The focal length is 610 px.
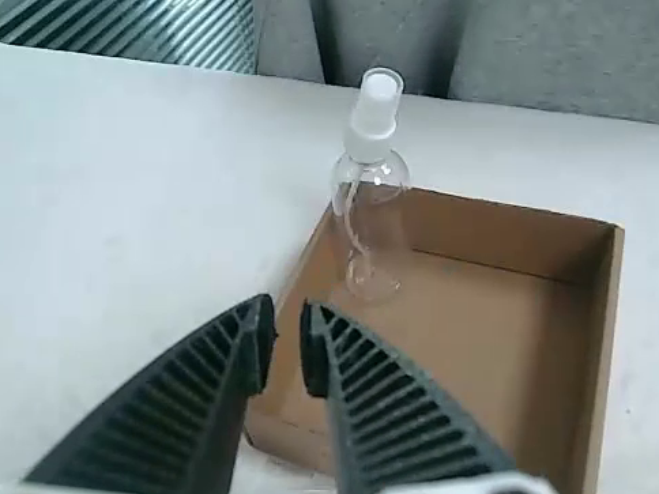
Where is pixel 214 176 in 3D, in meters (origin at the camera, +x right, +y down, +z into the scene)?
(-0.089, -0.055, 0.470)

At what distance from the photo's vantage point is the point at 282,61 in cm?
55.2

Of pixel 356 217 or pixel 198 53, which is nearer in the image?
pixel 356 217

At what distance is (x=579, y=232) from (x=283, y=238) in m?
0.18

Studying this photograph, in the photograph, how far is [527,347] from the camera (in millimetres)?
345

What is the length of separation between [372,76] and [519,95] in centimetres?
24.1

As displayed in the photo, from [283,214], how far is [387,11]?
7.32 inches

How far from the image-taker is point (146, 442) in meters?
0.09

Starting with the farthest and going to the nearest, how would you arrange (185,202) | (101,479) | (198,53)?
(198,53)
(185,202)
(101,479)

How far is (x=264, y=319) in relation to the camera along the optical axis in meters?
0.13

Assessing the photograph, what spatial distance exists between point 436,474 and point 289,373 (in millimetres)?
266

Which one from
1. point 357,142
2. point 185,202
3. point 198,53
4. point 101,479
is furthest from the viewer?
point 198,53

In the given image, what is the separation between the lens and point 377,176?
0.31 m

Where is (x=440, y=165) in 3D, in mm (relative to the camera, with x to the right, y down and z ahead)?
(82, -61, 456)

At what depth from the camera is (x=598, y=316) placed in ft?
1.08

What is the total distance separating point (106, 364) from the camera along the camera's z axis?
0.36 meters

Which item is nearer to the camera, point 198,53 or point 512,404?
point 512,404

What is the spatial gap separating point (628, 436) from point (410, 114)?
29.1 cm

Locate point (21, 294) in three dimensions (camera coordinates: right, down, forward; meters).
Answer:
(-0.205, 0.032, 0.405)

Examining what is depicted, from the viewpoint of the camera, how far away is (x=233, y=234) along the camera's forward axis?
1.392ft

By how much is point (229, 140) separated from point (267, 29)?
115 mm

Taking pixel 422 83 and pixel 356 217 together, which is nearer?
pixel 356 217

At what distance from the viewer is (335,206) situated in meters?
0.33
